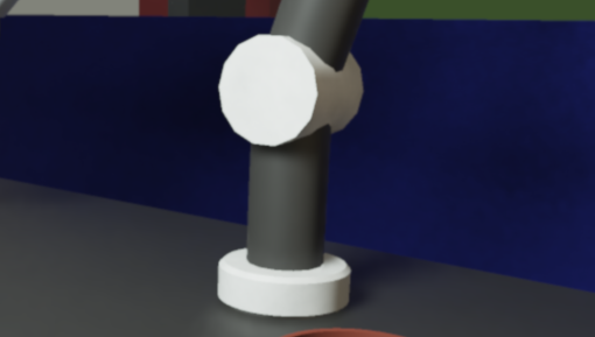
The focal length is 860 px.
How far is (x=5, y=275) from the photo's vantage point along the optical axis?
770 millimetres

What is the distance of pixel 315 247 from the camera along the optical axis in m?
0.72

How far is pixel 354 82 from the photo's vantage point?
2.380ft

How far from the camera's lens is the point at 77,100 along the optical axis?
1537mm

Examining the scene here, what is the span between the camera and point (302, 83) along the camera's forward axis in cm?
66.2

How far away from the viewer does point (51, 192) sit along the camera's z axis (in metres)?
1.20

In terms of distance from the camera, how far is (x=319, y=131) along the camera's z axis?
27.53 inches

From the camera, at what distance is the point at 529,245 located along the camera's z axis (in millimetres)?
1105

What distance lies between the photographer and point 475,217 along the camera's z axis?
114.1cm
